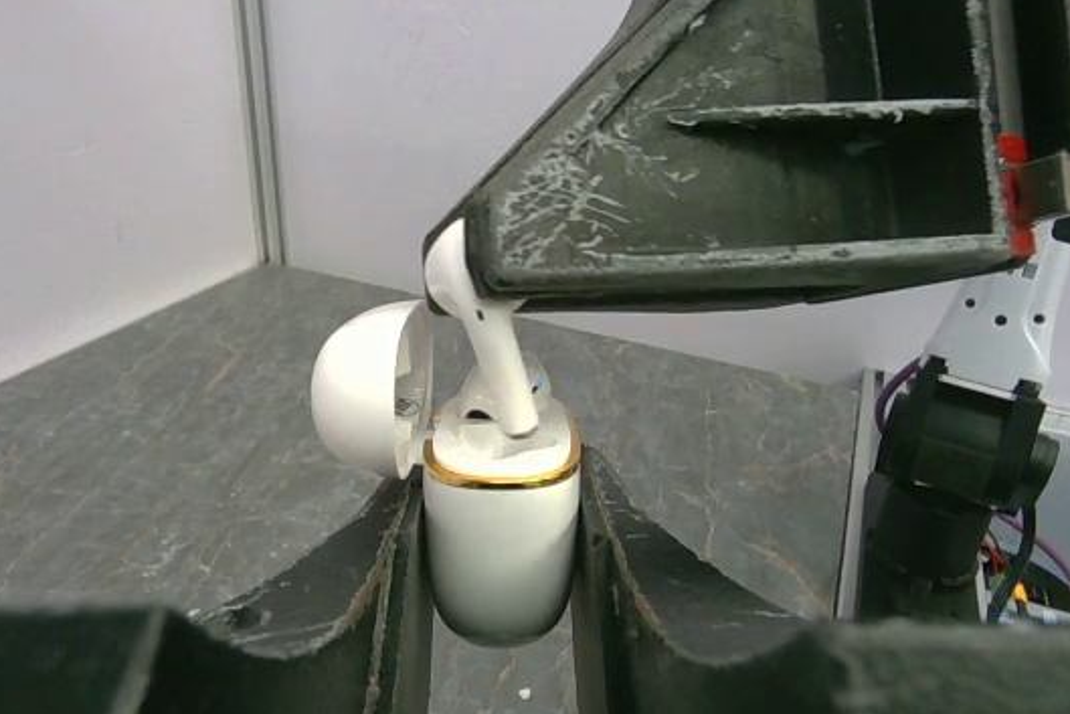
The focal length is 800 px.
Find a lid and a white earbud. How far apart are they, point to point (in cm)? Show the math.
Lid: pixel (373, 375), depth ≈ 10.4 cm
White earbud: pixel (486, 316), depth ≈ 10.7 cm
Gap across the image ≈ 1.7 cm
Depth gap = 10.7 - 10.4 = 0.3 cm
Straight-line distance = sqrt(gap across the image^2 + depth gap^2) = sqrt(1.7^2 + 0.3^2) = 1.7 cm
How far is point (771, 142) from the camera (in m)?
0.120
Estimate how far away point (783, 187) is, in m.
0.120
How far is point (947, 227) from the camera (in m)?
0.122
